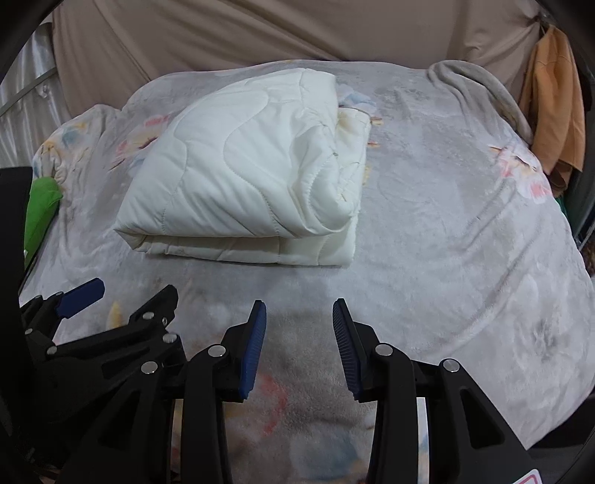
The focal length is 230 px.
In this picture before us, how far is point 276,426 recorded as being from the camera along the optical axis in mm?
149

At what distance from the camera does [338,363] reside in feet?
0.57

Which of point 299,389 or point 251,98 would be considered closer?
point 299,389

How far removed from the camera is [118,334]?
0.247 ft

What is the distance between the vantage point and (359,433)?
13.9 cm

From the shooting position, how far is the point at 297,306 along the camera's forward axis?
0.677 feet

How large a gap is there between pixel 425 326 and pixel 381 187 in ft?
0.60

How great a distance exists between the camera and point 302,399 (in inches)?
6.32

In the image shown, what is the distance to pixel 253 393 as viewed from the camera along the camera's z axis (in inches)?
6.51

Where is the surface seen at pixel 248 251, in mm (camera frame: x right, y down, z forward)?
(-47, 2, 212)

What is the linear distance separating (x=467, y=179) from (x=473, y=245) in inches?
5.34

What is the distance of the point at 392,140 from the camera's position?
1.115 ft

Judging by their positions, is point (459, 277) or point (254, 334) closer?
point (254, 334)

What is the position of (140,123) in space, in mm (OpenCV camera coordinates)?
(-450, -359, 466)

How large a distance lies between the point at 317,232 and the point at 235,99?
0.571 feet

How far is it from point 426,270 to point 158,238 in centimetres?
28.4

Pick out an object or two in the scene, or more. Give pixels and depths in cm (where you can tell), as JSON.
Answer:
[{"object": "beige curtain", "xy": [261, 33]}, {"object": "blanket", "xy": [464, 223], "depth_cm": 24.1}, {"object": "orange garment", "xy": [554, 108]}]

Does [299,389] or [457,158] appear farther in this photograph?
[457,158]
